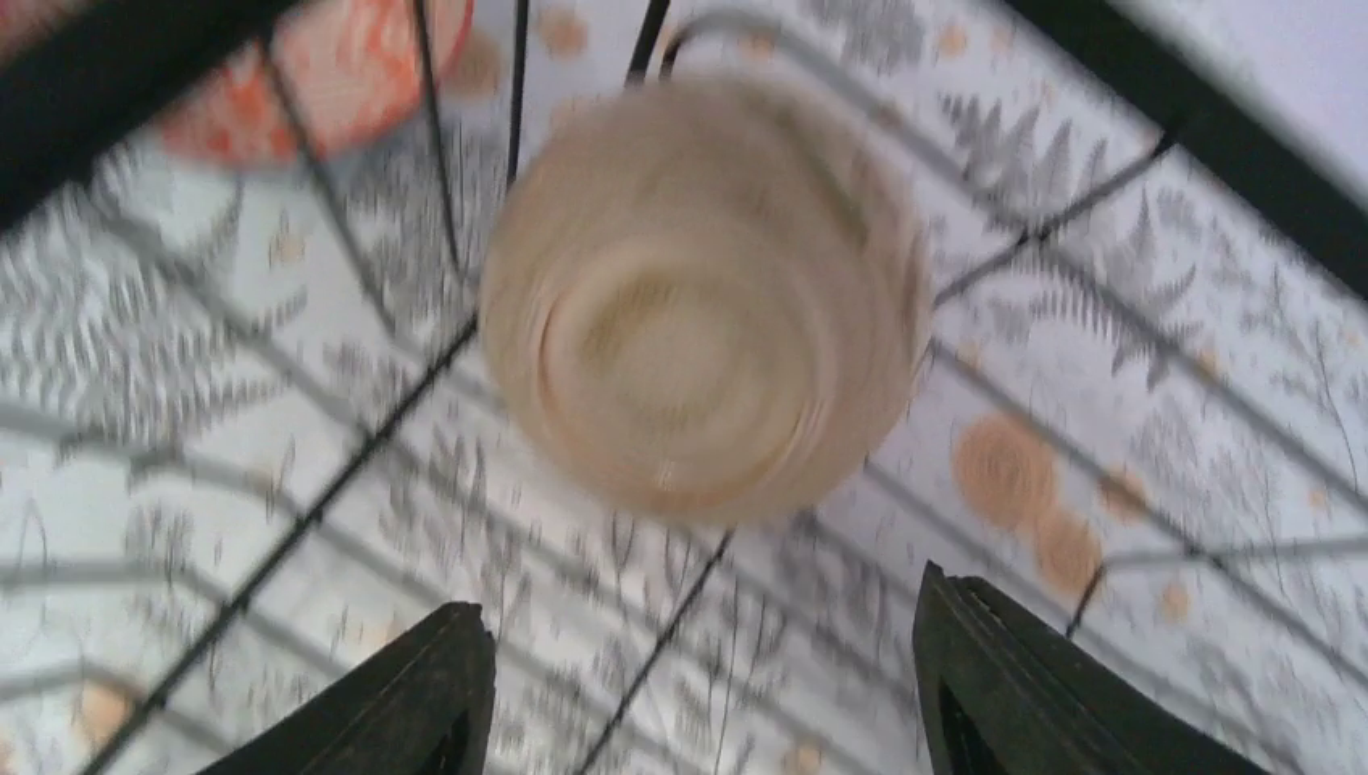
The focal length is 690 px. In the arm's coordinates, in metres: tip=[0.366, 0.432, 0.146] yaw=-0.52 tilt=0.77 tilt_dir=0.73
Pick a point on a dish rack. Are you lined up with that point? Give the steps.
Dish rack: at (97, 79)
Where the gripper would land if lowered vertically: (584, 614)
Gap right in the picture: about -0.083 m
Gap up in the picture: about 0.070 m
Picture right, in the arm's axes = (cos(yaw), sin(yaw)) = (cos(-0.52), sin(-0.52)) = (0.868, -0.497)
Picture up, in the arm's axes = (-sin(yaw), cos(yaw)) = (0.497, 0.868)
Move = gap right * picture right + gap up * picture up = -0.083 * (0.868, -0.497) + 0.070 * (0.497, 0.868) = (-0.037, 0.102) m
Goal = tip + move = (0.366, 0.432) + (-0.037, 0.102) = (0.329, 0.534) m
Distance to move = sqrt((-0.037)^2 + 0.102^2) = 0.109 m
Lined up (within 0.02 m)? 0.109 >= 0.02, so no
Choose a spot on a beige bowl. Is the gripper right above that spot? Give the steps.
Beige bowl: at (705, 318)
Where the gripper would land if lowered vertically: (584, 614)
Gap right in the picture: about 0.006 m
Gap up in the picture: about 0.055 m
Picture right, in the arm's axes = (cos(yaw), sin(yaw)) = (cos(-0.52), sin(-0.52)) = (0.868, -0.497)
Picture up, in the arm's axes = (-sin(yaw), cos(yaw)) = (0.497, 0.868)
Move = gap right * picture right + gap up * picture up = 0.006 * (0.868, -0.497) + 0.055 * (0.497, 0.868) = (0.033, 0.045) m
Goal = tip + move = (0.366, 0.432) + (0.033, 0.045) = (0.399, 0.477) m
Distance to move = sqrt(0.033^2 + 0.045^2) = 0.056 m
Lined up (within 0.02 m)? 0.056 >= 0.02, so no
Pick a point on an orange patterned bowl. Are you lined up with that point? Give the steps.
Orange patterned bowl: at (344, 41)
Where the gripper would land if lowered vertically: (584, 614)
Gap right in the picture: about -0.088 m
Gap up in the picture: about 0.179 m
Picture right, in the arm's axes = (cos(yaw), sin(yaw)) = (cos(-0.52), sin(-0.52)) = (0.868, -0.497)
Picture up, in the arm's axes = (-sin(yaw), cos(yaw)) = (0.497, 0.868)
Move = gap right * picture right + gap up * picture up = -0.088 * (0.868, -0.497) + 0.179 * (0.497, 0.868) = (0.013, 0.199) m
Goal = tip + move = (0.366, 0.432) + (0.013, 0.199) = (0.379, 0.631) m
Distance to move = sqrt(0.013^2 + 0.199^2) = 0.199 m
Lined up (within 0.02 m)? 0.199 >= 0.02, so no
